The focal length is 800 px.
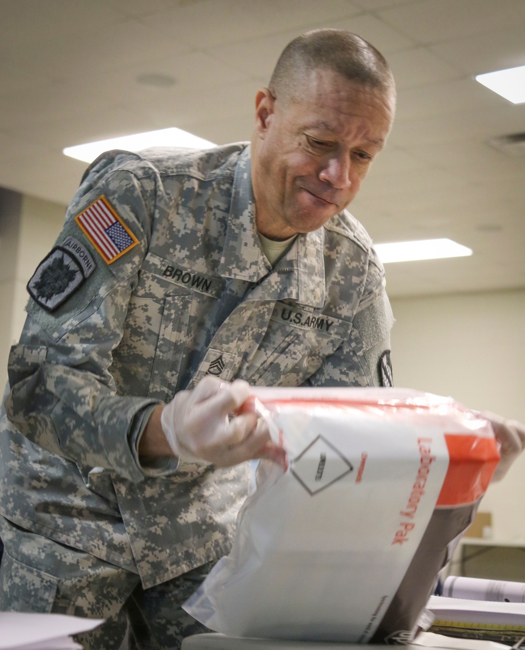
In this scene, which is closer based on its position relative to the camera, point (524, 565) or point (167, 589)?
point (167, 589)

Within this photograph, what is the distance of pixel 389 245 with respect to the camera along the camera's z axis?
8016 millimetres

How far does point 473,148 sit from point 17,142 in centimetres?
312

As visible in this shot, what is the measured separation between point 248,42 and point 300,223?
9.78ft

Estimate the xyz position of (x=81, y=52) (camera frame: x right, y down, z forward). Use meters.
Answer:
(-0.94, -1.41, 4.14)

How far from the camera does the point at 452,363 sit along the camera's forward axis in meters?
10.3

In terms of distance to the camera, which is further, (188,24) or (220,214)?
(188,24)

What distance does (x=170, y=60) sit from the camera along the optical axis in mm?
4172

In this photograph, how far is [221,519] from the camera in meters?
1.31

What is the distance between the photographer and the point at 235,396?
0.75 metres

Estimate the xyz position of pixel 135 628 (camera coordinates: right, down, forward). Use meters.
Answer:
(-0.21, 0.49, 1.29)

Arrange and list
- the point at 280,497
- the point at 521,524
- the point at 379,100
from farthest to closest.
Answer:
1. the point at 521,524
2. the point at 379,100
3. the point at 280,497

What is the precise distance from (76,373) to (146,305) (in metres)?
0.21

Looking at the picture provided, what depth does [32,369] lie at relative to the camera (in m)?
1.05

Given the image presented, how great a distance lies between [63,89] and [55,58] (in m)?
0.40

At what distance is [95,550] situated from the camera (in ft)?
3.84

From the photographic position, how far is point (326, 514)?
2.30ft

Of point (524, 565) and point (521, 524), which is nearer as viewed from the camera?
point (524, 565)

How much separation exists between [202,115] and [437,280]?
5303mm

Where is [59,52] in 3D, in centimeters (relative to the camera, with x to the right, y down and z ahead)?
(-106, -142, 417)

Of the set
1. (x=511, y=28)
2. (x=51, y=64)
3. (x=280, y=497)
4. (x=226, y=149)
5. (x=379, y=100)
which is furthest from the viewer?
(x=51, y=64)

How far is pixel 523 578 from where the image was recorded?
20.3ft

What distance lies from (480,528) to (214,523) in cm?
840
